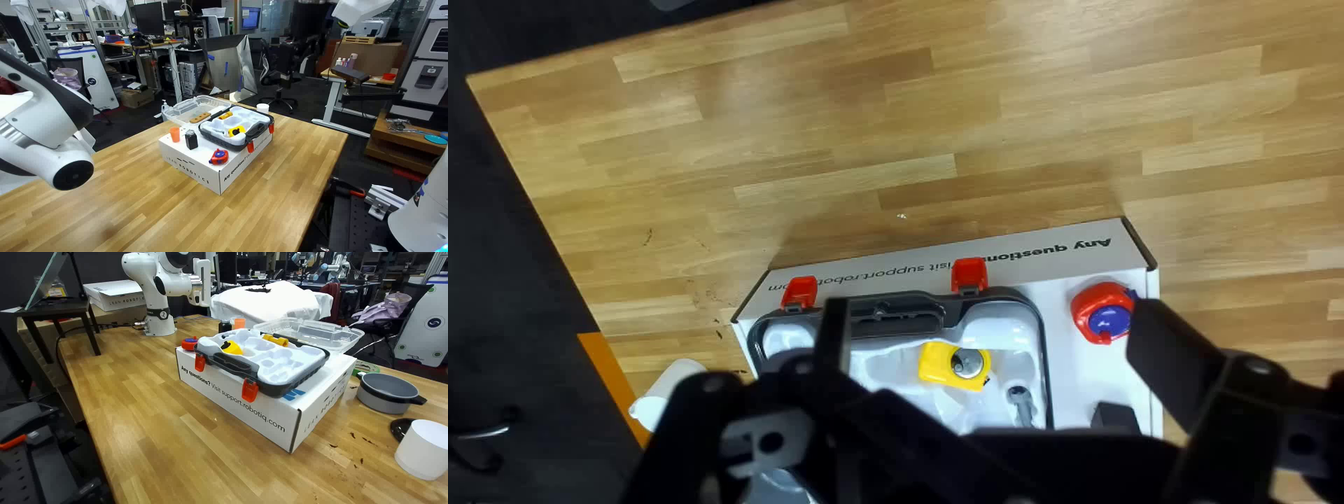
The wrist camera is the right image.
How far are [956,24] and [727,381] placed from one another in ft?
1.527

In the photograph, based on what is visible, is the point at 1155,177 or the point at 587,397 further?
the point at 587,397

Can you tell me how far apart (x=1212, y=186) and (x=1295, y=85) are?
111 mm

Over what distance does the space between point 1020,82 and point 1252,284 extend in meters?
0.342

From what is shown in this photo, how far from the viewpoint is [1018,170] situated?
1.790 feet

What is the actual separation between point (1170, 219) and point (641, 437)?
1922mm

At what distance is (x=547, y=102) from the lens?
0.581 m

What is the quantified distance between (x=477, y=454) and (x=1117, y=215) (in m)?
2.549

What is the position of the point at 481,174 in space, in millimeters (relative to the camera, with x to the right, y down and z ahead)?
(-1165, -223, 1445)

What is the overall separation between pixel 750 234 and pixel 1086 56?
413 millimetres

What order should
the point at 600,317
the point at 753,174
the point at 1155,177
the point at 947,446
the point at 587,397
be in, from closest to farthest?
the point at 947,446 → the point at 1155,177 → the point at 753,174 → the point at 600,317 → the point at 587,397

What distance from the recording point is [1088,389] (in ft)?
1.686

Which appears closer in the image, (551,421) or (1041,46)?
(1041,46)

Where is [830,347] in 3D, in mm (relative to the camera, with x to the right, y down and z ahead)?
(-16, 23, 127)

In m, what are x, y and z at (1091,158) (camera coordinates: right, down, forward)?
(0.202, -0.099, 0.530)

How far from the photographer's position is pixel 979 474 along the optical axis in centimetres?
7.5

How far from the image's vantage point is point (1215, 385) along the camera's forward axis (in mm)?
103

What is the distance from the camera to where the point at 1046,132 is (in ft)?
1.723

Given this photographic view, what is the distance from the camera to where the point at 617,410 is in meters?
1.819

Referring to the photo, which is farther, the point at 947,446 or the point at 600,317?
the point at 600,317

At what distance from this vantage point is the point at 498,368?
1.795 metres

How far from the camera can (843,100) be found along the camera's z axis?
53.7 centimetres

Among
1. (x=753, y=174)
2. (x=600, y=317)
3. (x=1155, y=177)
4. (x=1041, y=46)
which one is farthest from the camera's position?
(x=600, y=317)
